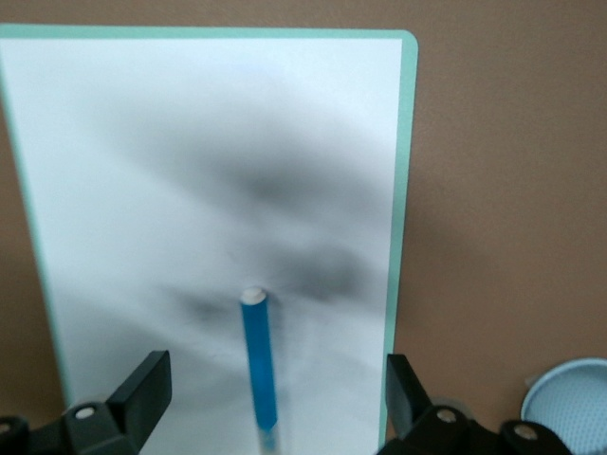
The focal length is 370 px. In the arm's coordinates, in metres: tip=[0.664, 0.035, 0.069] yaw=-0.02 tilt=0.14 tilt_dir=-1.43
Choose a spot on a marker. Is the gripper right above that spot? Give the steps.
Marker: pixel (253, 300)
Spot straight below the gripper: (284, 296)
Offset right in the picture: about -0.018 m
Offset up in the picture: about 0.002 m
Picture right, in the arm's axes = (cos(yaw), sin(yaw)) = (cos(-0.02), sin(-0.02)) = (1.000, -0.020)
Picture up, in the arm's axes = (-sin(yaw), cos(yaw)) = (0.020, 1.000)
Move = offset right * picture right + offset up * picture up = -0.018 * (1.000, -0.020) + 0.002 * (0.020, 1.000) = (-0.018, 0.002) m
Goal = tip + move = (0.664, 0.035) + (-0.018, 0.002) = (0.646, 0.037) m
Distance to move = sqrt((-0.018)^2 + 0.002^2) = 0.018 m
Lined up (within 0.02 m)? 0.018 < 0.02, so yes
